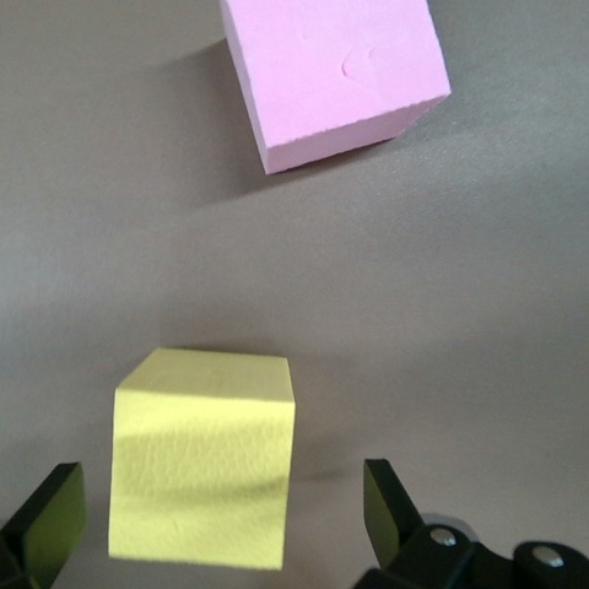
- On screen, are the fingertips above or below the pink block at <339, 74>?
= below
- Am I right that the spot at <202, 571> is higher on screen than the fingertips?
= no
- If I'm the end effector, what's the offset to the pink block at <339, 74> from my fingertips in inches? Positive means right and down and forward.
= (+1.4, -5.1, -0.1)
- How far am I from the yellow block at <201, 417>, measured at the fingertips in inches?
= 0.9
